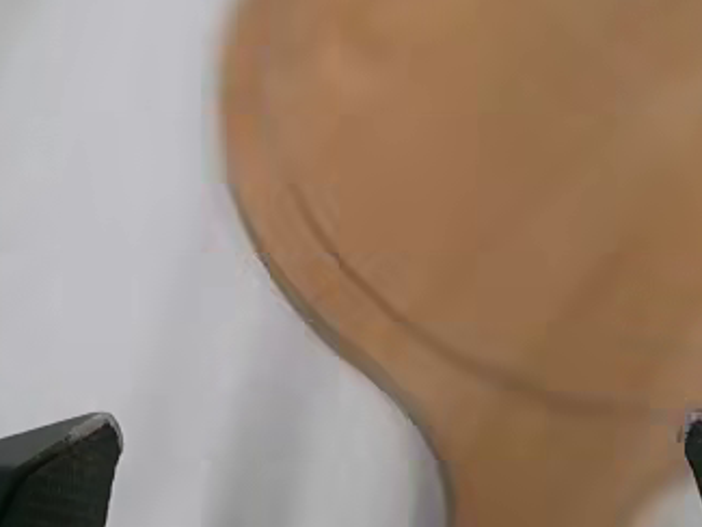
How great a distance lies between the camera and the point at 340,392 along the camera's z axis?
0.574 feet

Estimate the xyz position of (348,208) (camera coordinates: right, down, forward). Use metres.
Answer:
(-0.001, -0.012, 0.194)

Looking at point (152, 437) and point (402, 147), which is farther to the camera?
point (402, 147)

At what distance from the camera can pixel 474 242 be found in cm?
19.1

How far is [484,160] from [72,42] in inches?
4.19

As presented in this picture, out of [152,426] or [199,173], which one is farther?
[199,173]

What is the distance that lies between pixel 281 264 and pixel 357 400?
1.39 inches

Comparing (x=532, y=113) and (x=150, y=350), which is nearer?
(x=150, y=350)

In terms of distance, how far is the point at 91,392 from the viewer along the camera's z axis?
6.77 inches

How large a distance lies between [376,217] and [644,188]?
6.4cm

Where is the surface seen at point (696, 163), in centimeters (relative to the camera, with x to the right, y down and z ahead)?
(8.2, -2.4, 20.6)

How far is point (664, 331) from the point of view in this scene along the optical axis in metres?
0.183

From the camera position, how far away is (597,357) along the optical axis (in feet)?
0.587

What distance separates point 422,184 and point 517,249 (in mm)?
27

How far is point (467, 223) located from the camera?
19.4 cm

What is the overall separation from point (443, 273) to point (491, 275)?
0.034 ft

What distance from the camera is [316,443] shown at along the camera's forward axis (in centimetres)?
16.9

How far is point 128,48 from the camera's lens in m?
0.218

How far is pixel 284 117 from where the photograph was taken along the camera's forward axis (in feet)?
0.678

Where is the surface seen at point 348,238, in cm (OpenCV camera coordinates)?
(-0.1, -0.5, 19.0)

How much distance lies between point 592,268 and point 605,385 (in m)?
0.028
